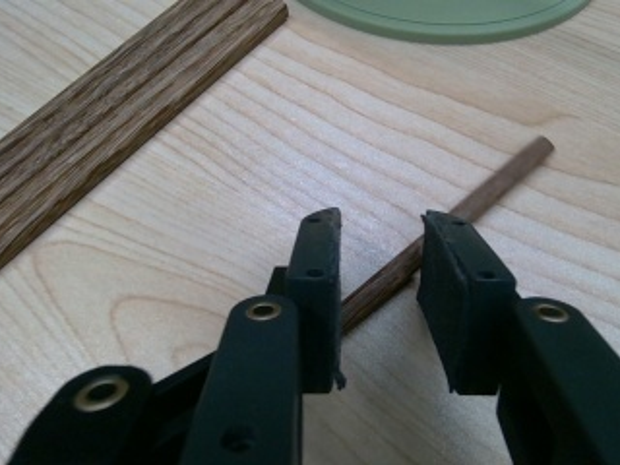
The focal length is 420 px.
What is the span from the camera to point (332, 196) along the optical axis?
125mm

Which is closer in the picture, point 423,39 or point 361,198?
point 361,198

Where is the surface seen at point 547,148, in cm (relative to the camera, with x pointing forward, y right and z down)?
(12.8, 7.6, -2.7)

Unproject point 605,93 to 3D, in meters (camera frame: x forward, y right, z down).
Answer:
(0.138, 0.104, -0.049)

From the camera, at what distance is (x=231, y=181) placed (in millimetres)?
129

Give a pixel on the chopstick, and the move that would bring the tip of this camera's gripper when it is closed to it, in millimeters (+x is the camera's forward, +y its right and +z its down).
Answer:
[502,185], offset (12, 39, -21)

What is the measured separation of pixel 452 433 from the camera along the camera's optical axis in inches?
3.67

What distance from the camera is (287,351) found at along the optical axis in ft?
0.20

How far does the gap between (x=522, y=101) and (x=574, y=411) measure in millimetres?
120

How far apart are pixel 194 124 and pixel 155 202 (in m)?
0.03

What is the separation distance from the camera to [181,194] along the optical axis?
128 millimetres

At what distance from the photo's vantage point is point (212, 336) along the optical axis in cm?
10.8

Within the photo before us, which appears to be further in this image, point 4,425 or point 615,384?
point 4,425

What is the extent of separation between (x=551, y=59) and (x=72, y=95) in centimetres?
16.6

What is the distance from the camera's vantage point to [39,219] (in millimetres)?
124

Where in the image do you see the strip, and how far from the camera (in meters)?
(103, 126), 0.136 meters

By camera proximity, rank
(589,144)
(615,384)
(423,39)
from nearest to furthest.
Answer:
(615,384) < (589,144) < (423,39)

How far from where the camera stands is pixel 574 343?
5.7cm

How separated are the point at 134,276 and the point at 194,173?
3.5cm
